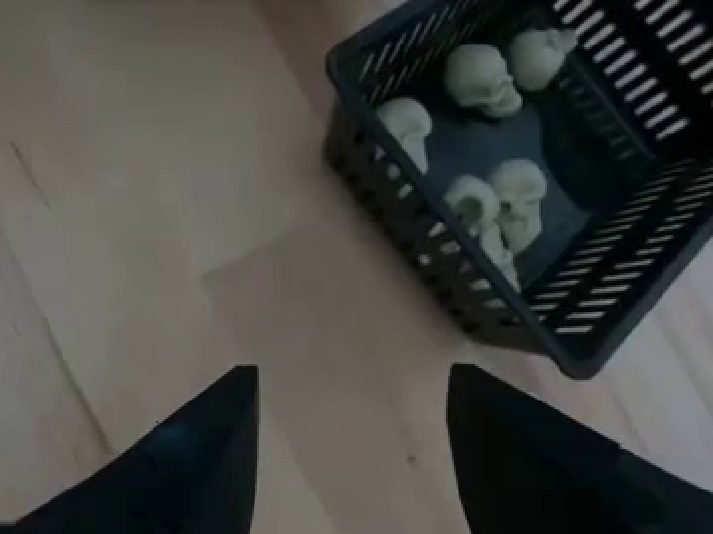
> is the black basket at pixel (670, 113) on the gripper's right side
Return a boolean.
True
> Based on the wrist camera, what up or down move of the end effector aligns it with the black basket at pixel (670, 113)?
2.6 centimeters up
